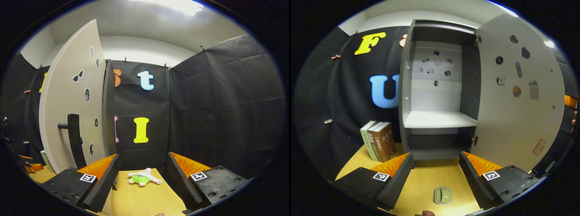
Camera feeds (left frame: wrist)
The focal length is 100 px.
How far from the camera would you say the spot at pixel (105, 168) is? Measure in mm. A rough figure will do. Say it as you would aloud.
Ninety millimetres
Checking: how far is the spot at pixel (103, 145) from my camera right now? Measure in mm. A rough figure will do. Say it as you would aloud.
Three hundred seventy millimetres
For this photo, is the spot at pixel (198, 143) or the spot at pixel (139, 59) closer to the camera?
The spot at pixel (198, 143)
Range to the spot at pixel (157, 120)? Measure in mm. A rough figure will do. Say it as you would aloud.
One thousand sixty-two millimetres
distance from camera to the spot at pixel (122, 48)? Measure in mm. A rough figure will do. Say it as you would aloud.
One thousand one hundred seven millimetres
From this vantage point, how far off is the spot at pixel (154, 160)? Measure in mm. A rough figure will do. Say it as you would aloud.
One thousand two millimetres
